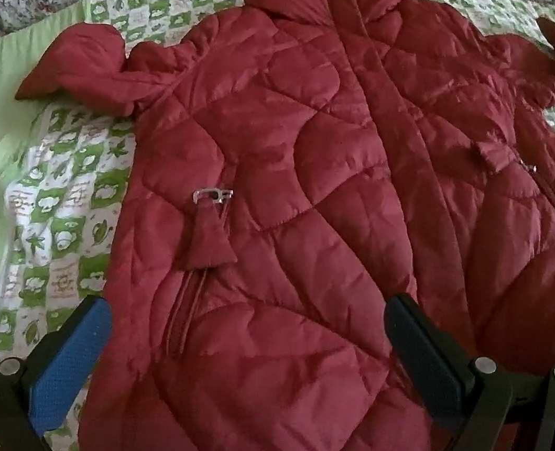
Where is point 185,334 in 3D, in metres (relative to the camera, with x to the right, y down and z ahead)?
(-0.059, 0.072, 0.197)

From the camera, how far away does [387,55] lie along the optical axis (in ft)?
1.165

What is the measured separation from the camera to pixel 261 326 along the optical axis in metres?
0.208

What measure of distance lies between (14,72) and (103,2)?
0.227m

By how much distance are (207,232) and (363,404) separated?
0.165 meters

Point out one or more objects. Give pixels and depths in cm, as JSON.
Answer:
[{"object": "red quilted jacket", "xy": [315, 186], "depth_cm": 25.7}]

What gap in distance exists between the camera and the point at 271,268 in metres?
0.227

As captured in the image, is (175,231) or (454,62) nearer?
(175,231)

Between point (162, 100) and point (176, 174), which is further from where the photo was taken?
point (162, 100)

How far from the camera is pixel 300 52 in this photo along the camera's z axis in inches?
13.61

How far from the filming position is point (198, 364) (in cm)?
18.3

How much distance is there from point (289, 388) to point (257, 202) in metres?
0.139

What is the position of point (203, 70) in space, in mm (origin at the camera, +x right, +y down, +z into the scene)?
(-79, -168, 316)

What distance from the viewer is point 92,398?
0.158m

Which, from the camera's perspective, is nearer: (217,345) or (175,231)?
(217,345)

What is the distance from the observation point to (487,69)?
31.2 cm

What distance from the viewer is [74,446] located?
7.03 inches

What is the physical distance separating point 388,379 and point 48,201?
362 mm
